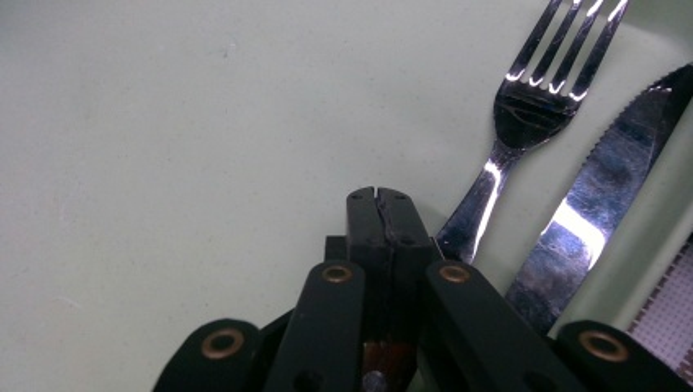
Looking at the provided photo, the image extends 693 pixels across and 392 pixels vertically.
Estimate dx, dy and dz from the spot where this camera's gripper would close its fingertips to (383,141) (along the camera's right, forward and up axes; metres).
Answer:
(0.004, 0.012, 0.025)

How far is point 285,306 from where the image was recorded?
0.114 metres

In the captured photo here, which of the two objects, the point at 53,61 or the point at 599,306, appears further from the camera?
the point at 53,61

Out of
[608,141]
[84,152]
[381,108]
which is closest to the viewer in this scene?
[608,141]

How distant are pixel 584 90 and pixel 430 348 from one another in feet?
0.313

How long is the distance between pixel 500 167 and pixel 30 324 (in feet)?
0.593

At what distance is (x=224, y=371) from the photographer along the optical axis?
0.050 meters

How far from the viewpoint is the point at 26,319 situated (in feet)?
0.448

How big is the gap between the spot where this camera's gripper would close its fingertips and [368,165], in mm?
20

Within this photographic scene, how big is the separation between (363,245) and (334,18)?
0.112 metres

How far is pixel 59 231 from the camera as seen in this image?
14.7cm

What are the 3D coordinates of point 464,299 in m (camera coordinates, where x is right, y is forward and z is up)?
(0.021, 0.063, -0.019)

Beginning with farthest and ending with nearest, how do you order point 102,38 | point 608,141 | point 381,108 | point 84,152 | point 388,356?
point 102,38, point 84,152, point 381,108, point 608,141, point 388,356

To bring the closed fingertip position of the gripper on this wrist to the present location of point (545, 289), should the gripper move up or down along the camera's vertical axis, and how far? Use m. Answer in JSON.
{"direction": "down", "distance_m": 0.018}

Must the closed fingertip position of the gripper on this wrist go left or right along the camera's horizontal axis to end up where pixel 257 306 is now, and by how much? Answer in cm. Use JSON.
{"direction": "left", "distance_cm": 3.8}

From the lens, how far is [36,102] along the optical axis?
0.177 m

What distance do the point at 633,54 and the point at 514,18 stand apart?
0.039 m

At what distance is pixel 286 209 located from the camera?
12.5cm

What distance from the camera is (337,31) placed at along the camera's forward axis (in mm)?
145

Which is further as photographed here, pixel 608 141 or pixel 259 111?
pixel 259 111

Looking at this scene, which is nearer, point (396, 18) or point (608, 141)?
point (608, 141)

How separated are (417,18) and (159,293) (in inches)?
5.54

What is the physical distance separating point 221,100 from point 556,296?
0.452ft

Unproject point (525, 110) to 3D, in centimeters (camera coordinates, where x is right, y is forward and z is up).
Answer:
(5.8, 11.4, 2.7)

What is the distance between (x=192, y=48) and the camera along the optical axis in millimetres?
163

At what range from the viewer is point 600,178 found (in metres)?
0.099

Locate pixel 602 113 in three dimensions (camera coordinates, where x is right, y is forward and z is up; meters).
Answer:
(0.079, 0.108, 0.025)
